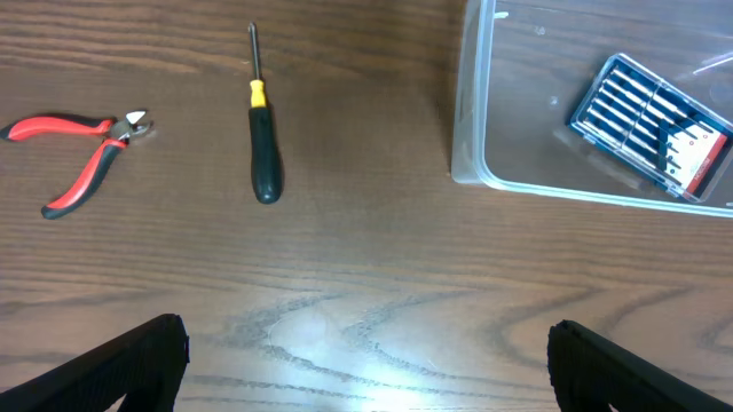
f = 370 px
Prompt: Kindly provide the distance between the spot at (574, 290) and the spot at (686, 311). Measure in cm.
Response: roughly 10.5 centimetres

Prompt: Please determine how far apart the spot at (465, 229) and the spot at (574, 311) are. Measure in cm.
Response: roughly 12.0 centimetres

Prompt: Estimate the camera's range to the spot at (686, 311). Measure in cm.
Response: roughly 32.6 centimetres

Prompt: The spot at (465, 229) — depth, in cm?
Response: roughly 31.8 centimetres

Prompt: Say how far the spot at (281, 380) is from the spot at (243, 95). Measure in cm.
Response: roughly 23.9 centimetres

Prompt: Find the distance between the spot at (574, 311) and the camera. Measure in cm.
Response: roughly 32.1 centimetres

